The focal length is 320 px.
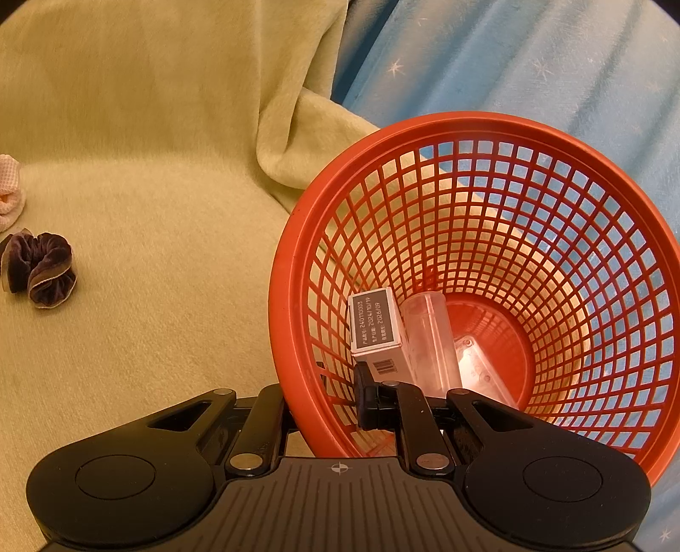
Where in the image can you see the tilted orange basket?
(293, 263)

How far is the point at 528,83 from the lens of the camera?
0.368m

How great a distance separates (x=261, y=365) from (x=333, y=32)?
410mm

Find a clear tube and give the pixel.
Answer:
[429, 339]

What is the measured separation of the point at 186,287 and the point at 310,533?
0.285m

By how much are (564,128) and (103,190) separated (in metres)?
0.614

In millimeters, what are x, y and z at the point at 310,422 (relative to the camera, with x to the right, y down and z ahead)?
(-10, 39, 79)

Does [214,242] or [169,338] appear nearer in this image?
[169,338]

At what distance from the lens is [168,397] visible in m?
0.190

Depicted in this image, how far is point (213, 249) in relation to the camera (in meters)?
0.336

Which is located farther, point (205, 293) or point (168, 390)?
point (205, 293)

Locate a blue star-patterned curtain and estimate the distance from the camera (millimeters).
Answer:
(531,64), 354 millimeters

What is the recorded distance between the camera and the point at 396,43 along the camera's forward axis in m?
0.456

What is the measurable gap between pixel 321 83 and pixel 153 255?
1.002ft

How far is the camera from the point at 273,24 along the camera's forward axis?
10.26 inches

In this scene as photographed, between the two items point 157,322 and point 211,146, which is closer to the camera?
point 157,322

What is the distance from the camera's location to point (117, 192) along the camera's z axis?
0.277m

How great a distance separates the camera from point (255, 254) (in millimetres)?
372

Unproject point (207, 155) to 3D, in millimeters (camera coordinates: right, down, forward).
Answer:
(-171, -155, 338)

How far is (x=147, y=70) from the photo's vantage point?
208 millimetres
